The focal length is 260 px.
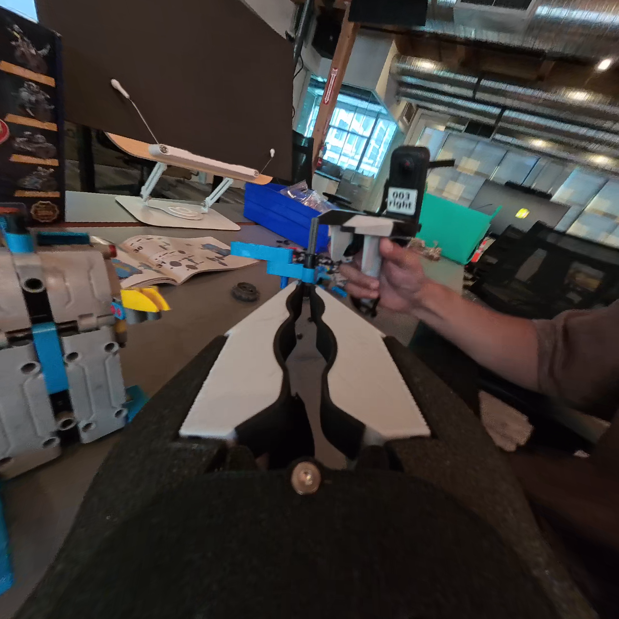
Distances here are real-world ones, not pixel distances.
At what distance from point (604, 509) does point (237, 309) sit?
40.2 cm

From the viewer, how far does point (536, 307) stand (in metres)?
1.189

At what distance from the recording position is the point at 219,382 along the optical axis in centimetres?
7.6

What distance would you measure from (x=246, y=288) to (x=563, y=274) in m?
1.464

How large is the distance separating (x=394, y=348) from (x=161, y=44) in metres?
0.589

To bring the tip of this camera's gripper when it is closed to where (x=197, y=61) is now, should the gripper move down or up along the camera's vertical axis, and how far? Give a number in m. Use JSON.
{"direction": "up", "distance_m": 0.411}

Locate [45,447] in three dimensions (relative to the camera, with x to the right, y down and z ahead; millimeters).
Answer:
(-143, 75, 140)

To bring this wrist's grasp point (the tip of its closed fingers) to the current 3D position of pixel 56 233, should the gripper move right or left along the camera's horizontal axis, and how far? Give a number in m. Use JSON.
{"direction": "left", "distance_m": 0.131}

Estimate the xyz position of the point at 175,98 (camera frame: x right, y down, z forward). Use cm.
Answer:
(-22.2, -35.0, 43.1)

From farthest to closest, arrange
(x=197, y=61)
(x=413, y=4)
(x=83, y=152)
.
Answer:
(x=83, y=152) > (x=413, y=4) > (x=197, y=61)

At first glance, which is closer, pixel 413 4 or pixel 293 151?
pixel 413 4

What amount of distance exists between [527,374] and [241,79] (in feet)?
2.307

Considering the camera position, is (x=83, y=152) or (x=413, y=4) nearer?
(x=413, y=4)

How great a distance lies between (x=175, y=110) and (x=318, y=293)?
50.5 centimetres

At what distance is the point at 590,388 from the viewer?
297 mm

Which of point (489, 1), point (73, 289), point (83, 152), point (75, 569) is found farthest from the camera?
point (489, 1)

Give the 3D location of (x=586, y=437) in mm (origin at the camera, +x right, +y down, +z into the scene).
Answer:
(358, 164, 335)

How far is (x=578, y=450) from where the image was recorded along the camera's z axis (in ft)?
1.128

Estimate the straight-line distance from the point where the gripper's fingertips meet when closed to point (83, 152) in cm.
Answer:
216.5

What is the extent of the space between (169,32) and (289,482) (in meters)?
0.628

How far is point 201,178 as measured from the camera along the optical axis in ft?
13.311

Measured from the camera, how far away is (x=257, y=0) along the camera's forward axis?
3.676 meters

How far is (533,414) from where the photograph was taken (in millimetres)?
371

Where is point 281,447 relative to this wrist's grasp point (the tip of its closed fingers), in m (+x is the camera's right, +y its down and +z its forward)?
(-0.022, 0.123, 0.052)

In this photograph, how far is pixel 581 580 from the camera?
0.194m

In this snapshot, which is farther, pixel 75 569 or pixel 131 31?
pixel 131 31

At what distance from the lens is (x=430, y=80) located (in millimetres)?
4542
